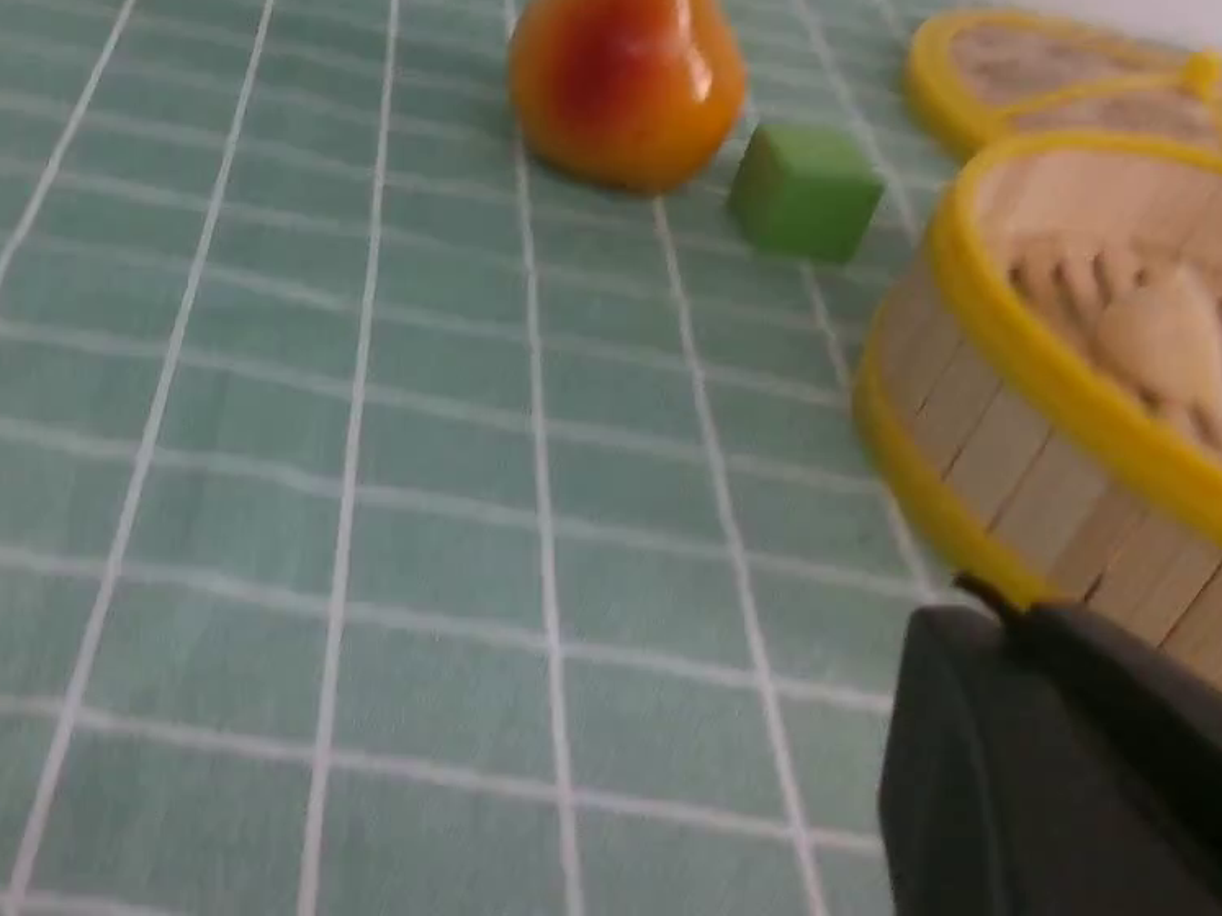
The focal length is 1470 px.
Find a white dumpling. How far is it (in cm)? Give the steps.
Position in the image: (1155, 332)
Endpoints: (1138, 288), (1198, 408)
Span in the image = √((1198 − 1138)² + (408 − 288)²) = 134 px
Actual span ≈ 3.8 cm
Distance = focal length × actual span / span in the image = 1470 × 3.8 / 134 = 41.7 cm
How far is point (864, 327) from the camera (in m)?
0.462
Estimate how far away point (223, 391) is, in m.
0.362
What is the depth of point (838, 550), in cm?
36.8
